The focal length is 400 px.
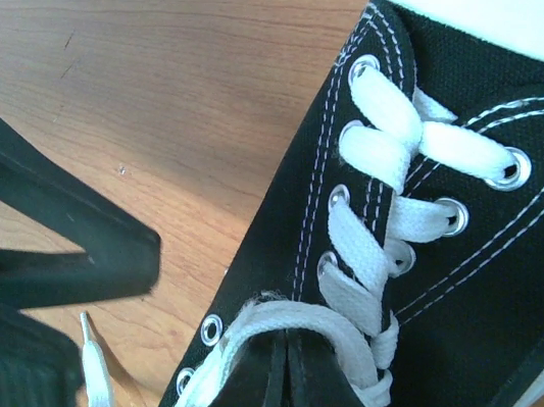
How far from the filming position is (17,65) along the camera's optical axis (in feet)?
1.054

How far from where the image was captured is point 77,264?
0.315 feet

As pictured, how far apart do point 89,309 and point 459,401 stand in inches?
7.10

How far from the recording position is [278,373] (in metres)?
0.068

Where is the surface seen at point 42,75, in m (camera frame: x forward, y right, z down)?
(0.293, -0.168, -0.093)

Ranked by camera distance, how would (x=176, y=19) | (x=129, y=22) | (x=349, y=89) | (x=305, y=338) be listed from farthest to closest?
(x=129, y=22) > (x=176, y=19) > (x=349, y=89) > (x=305, y=338)

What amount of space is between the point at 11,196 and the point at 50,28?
27.4 cm

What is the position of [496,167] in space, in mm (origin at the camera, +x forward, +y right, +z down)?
(83, 48, -8)

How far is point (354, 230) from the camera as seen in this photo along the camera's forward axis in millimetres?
86

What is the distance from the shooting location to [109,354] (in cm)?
19.1

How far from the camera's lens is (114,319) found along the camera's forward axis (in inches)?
7.62

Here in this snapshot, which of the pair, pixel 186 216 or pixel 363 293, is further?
pixel 186 216

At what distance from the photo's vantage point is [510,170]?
0.276 feet

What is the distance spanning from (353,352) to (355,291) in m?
0.012

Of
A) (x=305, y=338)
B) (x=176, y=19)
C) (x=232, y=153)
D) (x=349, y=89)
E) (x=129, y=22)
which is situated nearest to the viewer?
(x=305, y=338)

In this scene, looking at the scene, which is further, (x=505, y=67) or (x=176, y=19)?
(x=176, y=19)

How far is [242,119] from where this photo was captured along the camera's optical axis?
17.4cm

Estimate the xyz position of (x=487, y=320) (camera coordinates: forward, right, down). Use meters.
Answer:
(0.086, 0.047, 0.026)

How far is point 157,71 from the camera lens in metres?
0.215

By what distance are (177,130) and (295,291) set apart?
0.394 ft

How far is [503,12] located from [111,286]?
0.109 meters

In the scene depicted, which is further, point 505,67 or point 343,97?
point 343,97

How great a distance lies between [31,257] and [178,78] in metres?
0.127
